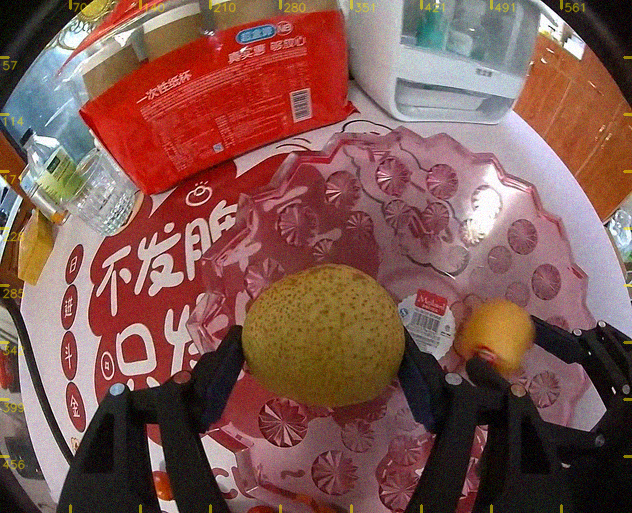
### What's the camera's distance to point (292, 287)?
Looks like 0.089 m.

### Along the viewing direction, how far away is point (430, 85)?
About 0.206 m.

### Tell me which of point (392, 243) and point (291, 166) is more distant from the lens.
The farther one is point (392, 243).

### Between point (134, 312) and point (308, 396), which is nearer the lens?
Point (308, 396).

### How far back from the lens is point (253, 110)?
That's 0.201 m.

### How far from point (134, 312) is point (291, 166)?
Straight line: 0.198 m.

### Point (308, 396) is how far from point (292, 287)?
~0.043 m

